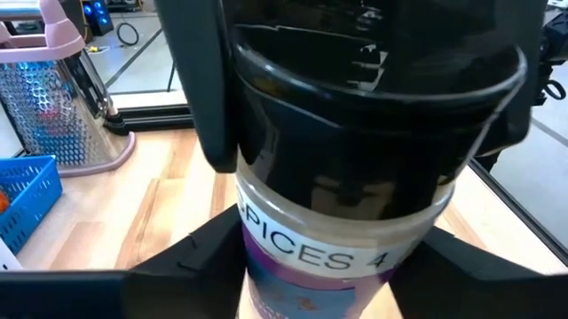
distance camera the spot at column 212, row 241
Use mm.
73

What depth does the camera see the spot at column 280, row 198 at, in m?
0.061

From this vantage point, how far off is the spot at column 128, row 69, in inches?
122.5

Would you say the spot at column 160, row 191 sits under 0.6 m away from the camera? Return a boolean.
true

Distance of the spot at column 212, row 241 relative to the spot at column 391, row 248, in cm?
4.3

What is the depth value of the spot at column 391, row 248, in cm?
6.3

